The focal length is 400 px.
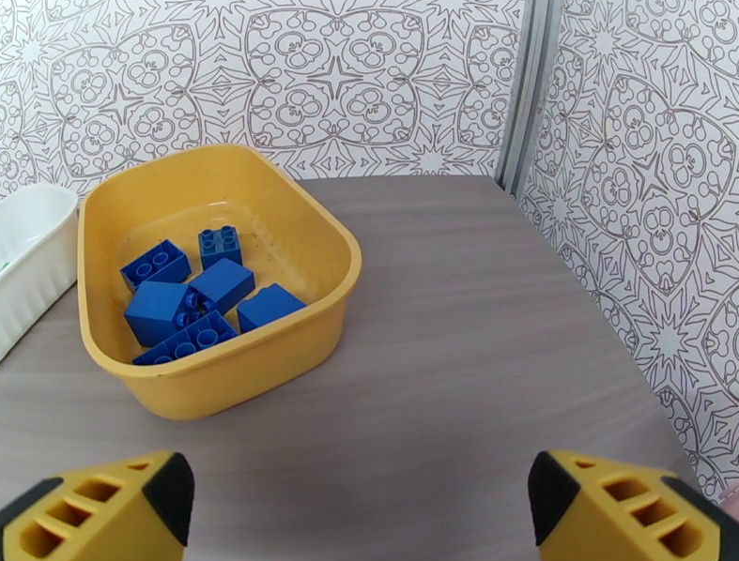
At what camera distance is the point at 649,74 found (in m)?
0.249

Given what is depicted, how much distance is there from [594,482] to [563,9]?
19.12 inches

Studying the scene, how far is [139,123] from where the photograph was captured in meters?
0.362

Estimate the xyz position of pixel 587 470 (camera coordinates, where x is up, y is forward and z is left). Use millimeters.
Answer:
(-43, 72, -50)

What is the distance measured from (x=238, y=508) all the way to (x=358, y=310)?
6.22 inches

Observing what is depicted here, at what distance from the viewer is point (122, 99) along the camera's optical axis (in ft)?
1.110

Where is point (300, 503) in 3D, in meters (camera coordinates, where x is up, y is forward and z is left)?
(-0.109, 0.170, 0.034)

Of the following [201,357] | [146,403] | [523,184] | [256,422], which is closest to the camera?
[201,357]

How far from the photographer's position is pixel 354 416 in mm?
213

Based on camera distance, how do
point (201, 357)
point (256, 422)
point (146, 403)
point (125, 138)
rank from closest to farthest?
point (201, 357)
point (146, 403)
point (256, 422)
point (125, 138)

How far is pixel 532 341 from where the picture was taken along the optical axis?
26.4 cm

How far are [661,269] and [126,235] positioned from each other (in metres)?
0.490

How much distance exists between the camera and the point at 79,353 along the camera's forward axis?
0.220 meters

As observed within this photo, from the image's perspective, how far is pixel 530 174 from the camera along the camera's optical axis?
472 mm

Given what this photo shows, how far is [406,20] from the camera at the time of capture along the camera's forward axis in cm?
36.3

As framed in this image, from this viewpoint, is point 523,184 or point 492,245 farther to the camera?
point 523,184

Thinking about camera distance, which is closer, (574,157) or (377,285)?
(377,285)

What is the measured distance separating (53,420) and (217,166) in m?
0.262

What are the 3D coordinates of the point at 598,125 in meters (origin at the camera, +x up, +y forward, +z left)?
(0.164, 0.337, -0.240)

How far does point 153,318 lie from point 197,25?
312 millimetres

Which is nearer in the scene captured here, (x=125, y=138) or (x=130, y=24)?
(x=130, y=24)

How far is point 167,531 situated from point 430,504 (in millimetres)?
140

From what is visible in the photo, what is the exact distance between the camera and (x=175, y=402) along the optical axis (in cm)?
17.3
